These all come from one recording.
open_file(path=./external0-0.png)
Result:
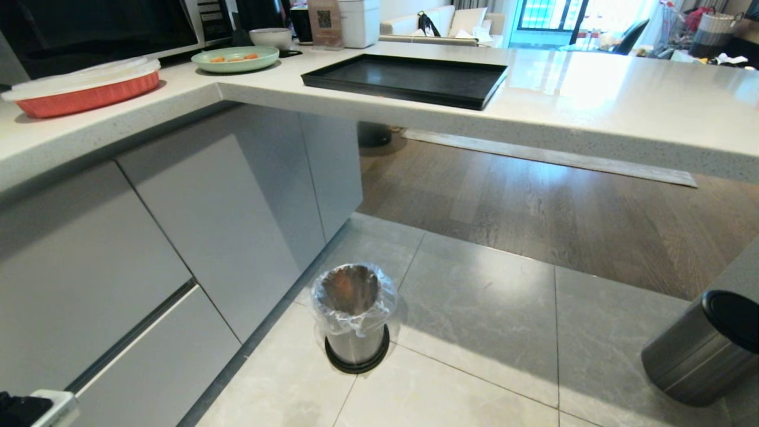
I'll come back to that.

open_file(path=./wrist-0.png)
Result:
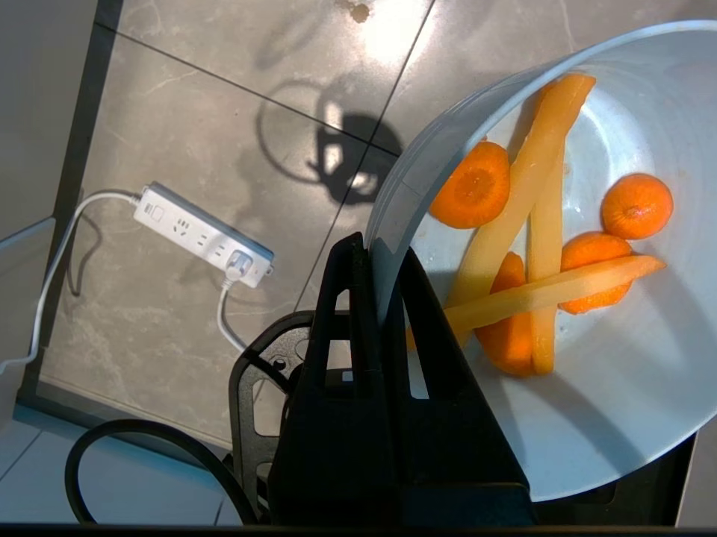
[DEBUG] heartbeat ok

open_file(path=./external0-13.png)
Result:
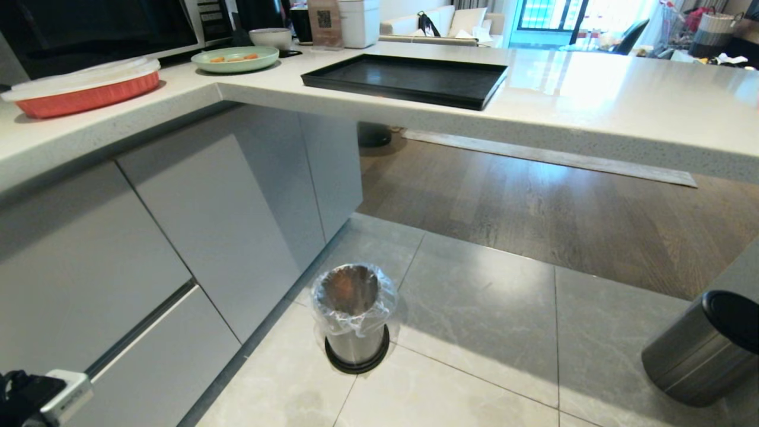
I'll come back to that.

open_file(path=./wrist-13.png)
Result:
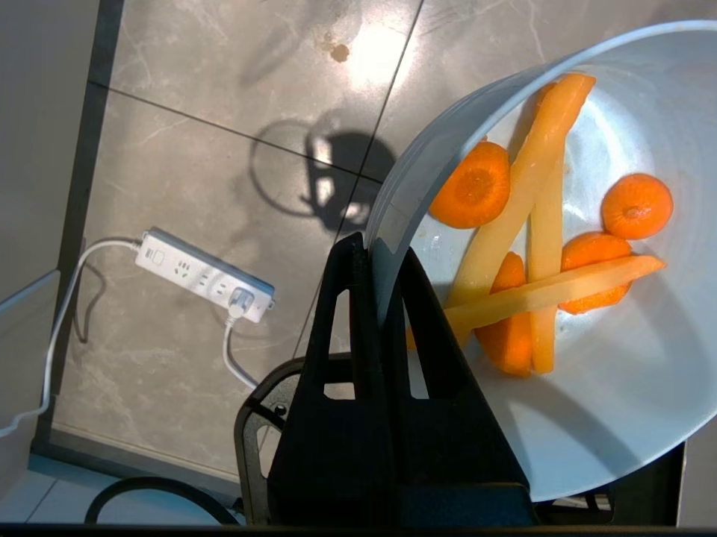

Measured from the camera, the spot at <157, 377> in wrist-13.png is 32.3 in away.
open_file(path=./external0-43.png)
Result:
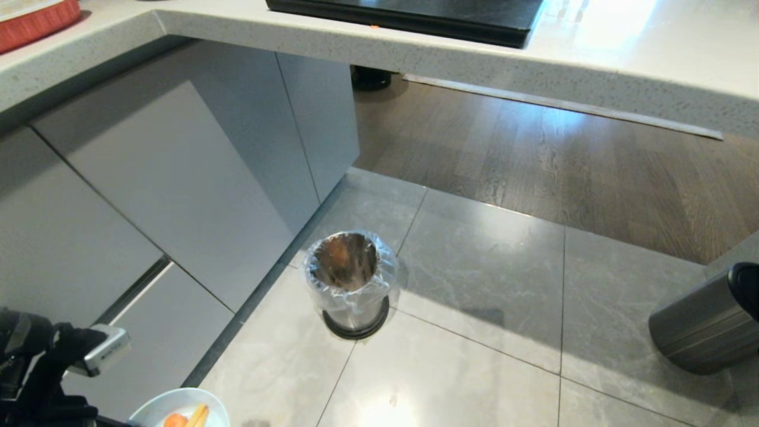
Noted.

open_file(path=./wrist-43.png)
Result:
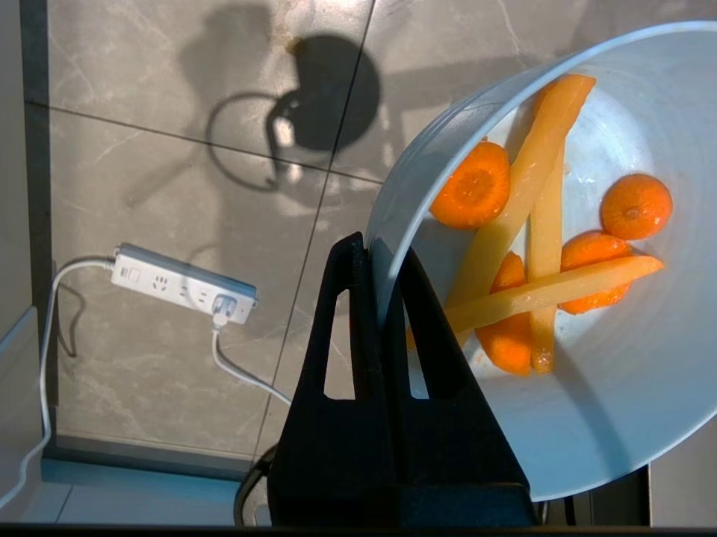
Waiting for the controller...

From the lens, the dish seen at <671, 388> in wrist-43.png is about 5.8 in away.
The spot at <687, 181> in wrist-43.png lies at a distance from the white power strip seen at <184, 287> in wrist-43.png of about 26.7 in.
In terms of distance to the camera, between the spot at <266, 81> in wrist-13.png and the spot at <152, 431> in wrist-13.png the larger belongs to the spot at <152, 431> in wrist-13.png.
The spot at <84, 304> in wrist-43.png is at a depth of 29.4 in.
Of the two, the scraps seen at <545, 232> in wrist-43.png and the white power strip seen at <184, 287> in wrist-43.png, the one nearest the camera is the scraps.
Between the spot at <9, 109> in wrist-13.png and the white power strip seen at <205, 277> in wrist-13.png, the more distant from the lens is the white power strip seen at <205, 277> in wrist-13.png.
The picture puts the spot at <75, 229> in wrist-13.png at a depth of 28.5 in.
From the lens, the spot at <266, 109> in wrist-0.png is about 26.6 in away.
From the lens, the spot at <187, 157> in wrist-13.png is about 27.4 in away.
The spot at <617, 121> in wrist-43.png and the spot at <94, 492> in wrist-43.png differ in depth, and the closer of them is the spot at <617, 121> in wrist-43.png.
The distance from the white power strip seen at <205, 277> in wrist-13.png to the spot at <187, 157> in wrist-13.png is 7.0 in.
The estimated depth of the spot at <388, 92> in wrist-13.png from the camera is 26.7 in.
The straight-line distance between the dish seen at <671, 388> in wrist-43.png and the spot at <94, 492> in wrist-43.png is 37.0 in.
